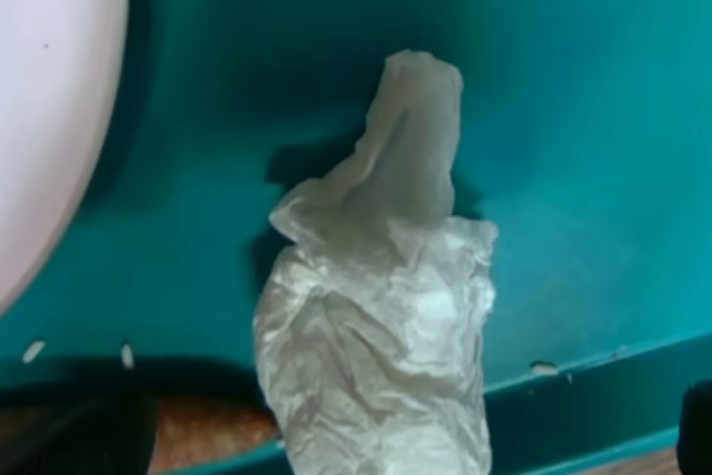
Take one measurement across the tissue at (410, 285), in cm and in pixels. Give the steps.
Actual span ≈ 4.3 cm
Opposite edges: (267, 280), (492, 288)
Span in pixels = sqrt((492 - 267)^2 + (288 - 280)^2) = 225 px
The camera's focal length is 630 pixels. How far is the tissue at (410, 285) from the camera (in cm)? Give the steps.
Distance = focal length * actual span / span in pixels = 630 * 4.3 / 225 = 12.0 cm
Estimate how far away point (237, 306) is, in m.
0.130
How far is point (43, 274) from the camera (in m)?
0.124
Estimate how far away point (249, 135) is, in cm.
11.8
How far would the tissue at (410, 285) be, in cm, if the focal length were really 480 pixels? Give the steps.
Distance = focal length * actual span / span in pixels = 480 * 4.3 / 225 = 9.2 cm
